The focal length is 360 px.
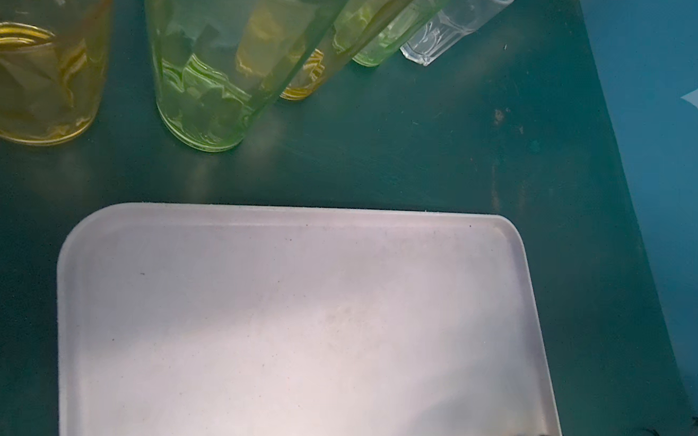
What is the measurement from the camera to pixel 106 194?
0.200m

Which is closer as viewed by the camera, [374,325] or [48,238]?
[48,238]

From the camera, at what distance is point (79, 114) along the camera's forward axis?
18.3cm

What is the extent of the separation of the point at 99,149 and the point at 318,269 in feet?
0.482

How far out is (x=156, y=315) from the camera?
19.3cm

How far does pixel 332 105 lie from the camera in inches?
11.83

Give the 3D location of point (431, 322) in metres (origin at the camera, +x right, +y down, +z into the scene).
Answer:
(0.069, 0.083, 0.292)

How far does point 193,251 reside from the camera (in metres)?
0.212

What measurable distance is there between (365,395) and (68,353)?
0.580ft

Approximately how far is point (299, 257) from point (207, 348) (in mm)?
79

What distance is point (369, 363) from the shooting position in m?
0.253

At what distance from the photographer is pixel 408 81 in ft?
1.172

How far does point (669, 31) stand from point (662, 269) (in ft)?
1.096

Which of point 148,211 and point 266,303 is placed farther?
point 266,303

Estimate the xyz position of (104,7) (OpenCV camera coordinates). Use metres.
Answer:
(-0.092, -0.073, 0.140)

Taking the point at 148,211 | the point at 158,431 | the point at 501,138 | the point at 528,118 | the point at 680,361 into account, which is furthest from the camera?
the point at 680,361

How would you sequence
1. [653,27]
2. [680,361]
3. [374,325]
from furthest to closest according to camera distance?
1. [653,27]
2. [680,361]
3. [374,325]

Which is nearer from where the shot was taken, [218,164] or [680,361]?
[218,164]

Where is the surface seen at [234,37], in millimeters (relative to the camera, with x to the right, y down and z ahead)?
(-45, -64, 144)

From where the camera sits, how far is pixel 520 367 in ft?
1.096

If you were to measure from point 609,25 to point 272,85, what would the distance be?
68.8 cm

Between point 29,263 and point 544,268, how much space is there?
441 mm

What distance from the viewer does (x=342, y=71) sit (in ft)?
1.035
